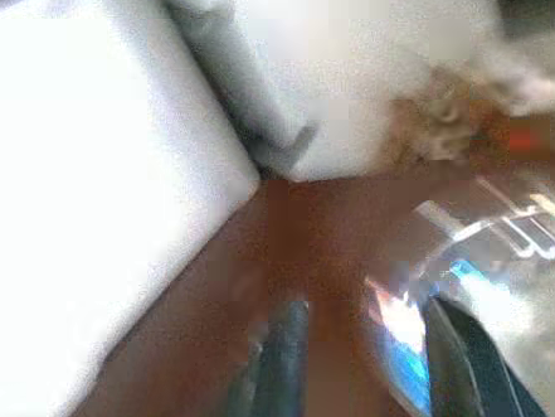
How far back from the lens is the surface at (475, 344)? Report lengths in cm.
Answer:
8.3cm.
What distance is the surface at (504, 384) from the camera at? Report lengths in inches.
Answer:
3.0in.
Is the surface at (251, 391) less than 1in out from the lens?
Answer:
Nope.
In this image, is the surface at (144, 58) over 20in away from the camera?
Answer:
Yep.
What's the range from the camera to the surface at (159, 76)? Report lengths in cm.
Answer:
83.2cm.
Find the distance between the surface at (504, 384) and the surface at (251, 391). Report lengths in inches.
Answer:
1.6in.
